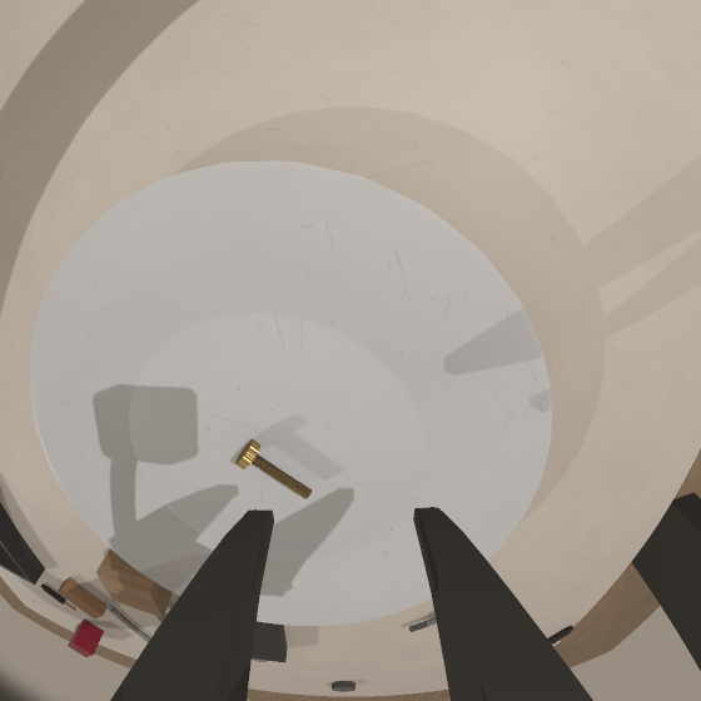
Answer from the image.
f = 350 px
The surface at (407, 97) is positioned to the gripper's right.
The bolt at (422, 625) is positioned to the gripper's right.
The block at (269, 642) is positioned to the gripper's left.
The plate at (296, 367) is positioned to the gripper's left.
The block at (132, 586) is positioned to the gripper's left.
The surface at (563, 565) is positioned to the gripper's right.
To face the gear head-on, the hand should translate 0.2 inches to the left and 14.7 inches down.
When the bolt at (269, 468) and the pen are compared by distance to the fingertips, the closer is the bolt.
